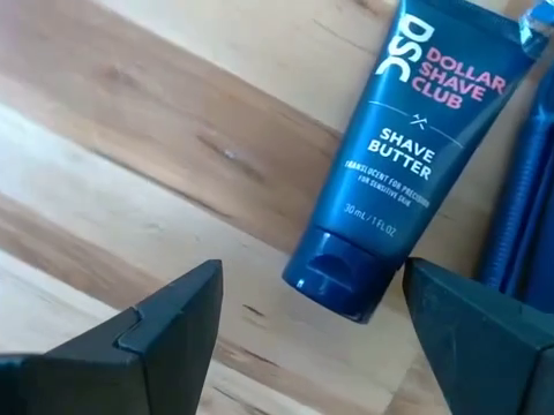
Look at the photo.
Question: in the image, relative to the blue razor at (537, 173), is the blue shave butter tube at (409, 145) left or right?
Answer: Left

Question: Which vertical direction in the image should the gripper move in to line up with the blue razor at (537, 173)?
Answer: Up

